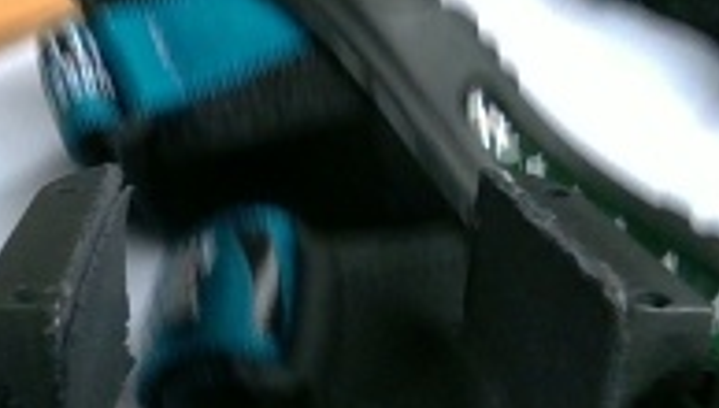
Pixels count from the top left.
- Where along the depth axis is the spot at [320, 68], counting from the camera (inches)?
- 5.2 in
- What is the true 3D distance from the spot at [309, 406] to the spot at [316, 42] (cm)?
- 6.0 cm
